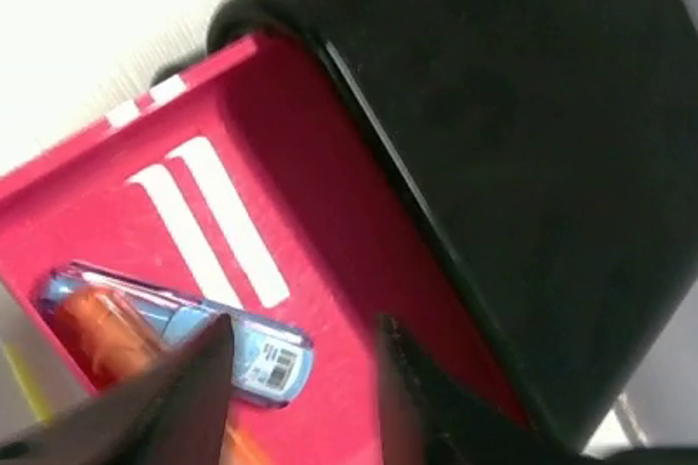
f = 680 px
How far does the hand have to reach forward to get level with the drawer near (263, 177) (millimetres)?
86 mm
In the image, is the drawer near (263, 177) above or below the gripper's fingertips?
above
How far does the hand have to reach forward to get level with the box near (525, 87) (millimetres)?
106 mm
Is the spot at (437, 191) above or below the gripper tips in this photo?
above
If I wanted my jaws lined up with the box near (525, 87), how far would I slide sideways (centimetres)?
right by 7.0 cm
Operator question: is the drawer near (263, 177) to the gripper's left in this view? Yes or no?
yes
